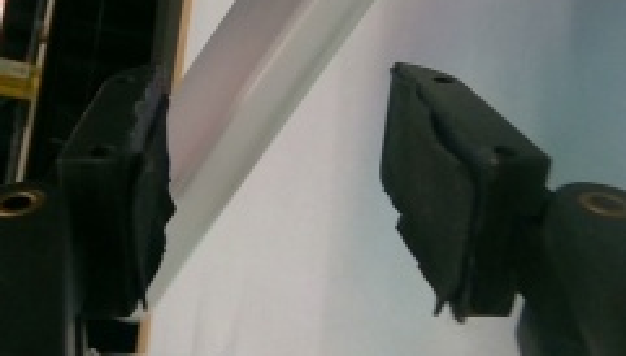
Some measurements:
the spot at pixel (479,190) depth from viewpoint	0.081 m
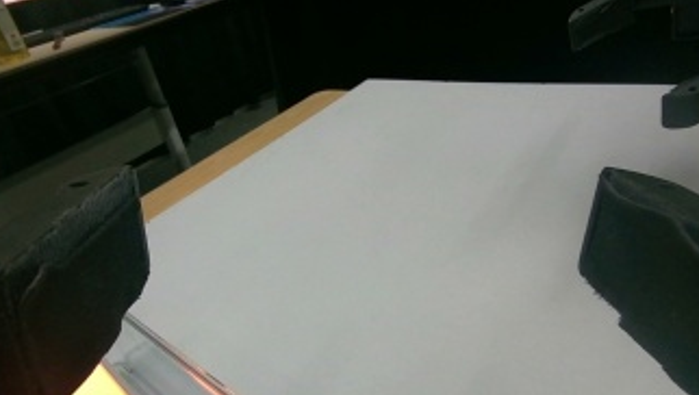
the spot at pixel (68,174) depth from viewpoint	1.572 m
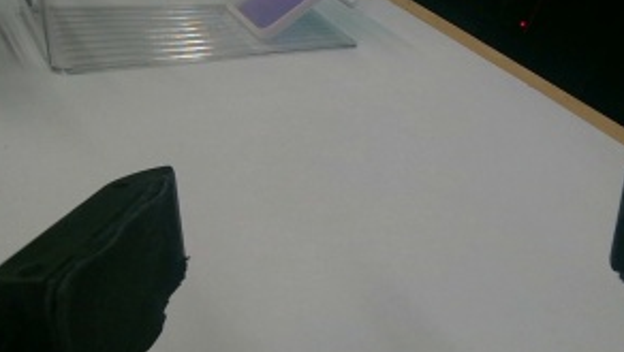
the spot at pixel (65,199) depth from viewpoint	0.223 m
